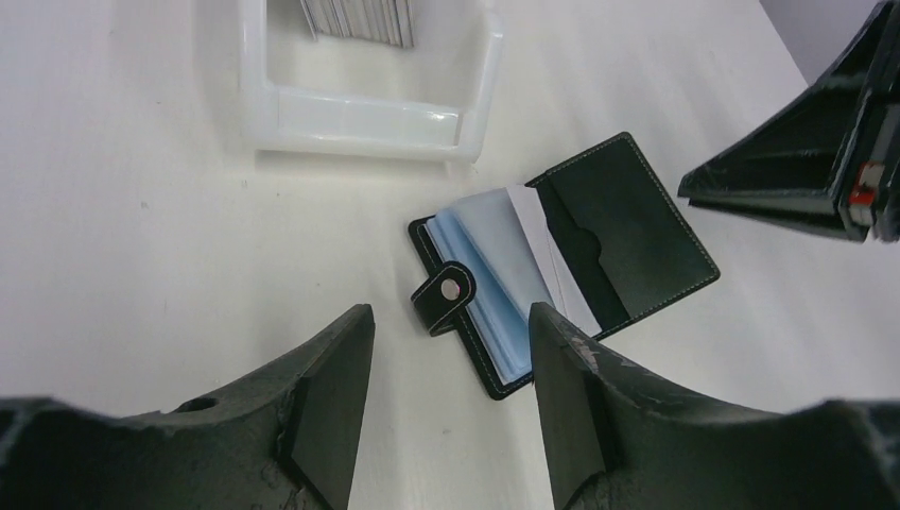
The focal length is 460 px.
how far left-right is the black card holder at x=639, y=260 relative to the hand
Right by 10.7 cm.

